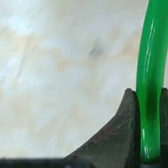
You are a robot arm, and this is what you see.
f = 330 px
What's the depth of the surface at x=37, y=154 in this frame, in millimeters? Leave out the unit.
259

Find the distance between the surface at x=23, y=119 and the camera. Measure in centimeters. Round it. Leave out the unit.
25

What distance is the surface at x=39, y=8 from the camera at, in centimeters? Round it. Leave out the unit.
22

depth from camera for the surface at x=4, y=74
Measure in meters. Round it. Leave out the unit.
0.25

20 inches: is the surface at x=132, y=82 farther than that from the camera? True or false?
false

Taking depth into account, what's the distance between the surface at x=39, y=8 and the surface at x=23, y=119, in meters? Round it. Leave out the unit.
0.08

